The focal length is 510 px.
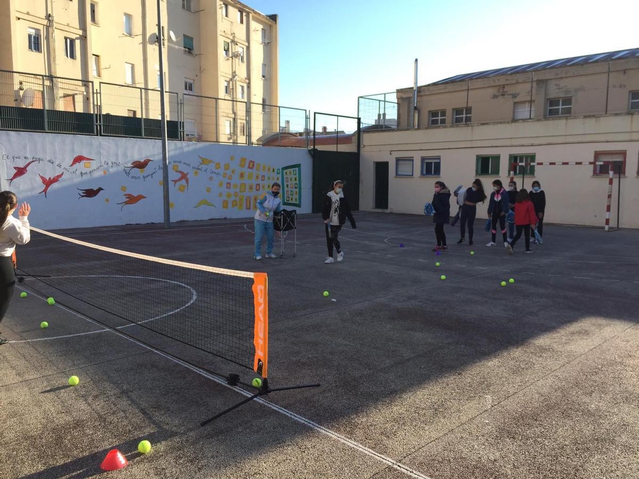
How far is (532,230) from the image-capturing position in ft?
55.1

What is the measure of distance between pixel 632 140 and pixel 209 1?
35.5m

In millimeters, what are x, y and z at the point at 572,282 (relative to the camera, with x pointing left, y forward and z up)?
(-5168, 10438, -888)

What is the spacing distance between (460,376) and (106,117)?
19.9 m

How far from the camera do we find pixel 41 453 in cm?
396

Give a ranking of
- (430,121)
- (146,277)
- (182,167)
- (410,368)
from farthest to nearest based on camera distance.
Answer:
1. (430,121)
2. (182,167)
3. (146,277)
4. (410,368)

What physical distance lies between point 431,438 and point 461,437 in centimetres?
26

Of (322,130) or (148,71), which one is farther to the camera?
(148,71)

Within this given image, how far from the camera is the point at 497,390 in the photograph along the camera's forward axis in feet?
16.8

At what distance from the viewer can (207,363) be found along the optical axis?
587cm

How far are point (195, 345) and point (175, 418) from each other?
79.9 inches

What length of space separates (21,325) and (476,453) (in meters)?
6.52

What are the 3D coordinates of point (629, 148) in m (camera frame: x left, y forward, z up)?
(-12.83, 21.14, 3.76)

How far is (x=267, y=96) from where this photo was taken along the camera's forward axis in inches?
2029

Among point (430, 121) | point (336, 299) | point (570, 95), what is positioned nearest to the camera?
point (336, 299)

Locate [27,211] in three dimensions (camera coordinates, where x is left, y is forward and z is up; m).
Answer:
(3.85, 6.75, 0.37)

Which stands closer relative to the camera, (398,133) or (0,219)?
(0,219)

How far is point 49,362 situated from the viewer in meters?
5.90

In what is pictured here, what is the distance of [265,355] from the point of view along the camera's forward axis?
187 inches

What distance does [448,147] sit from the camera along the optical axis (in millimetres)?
26953

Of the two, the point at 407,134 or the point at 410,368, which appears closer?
the point at 410,368

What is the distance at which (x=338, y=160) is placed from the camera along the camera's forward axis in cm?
2978

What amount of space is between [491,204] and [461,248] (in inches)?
68.7
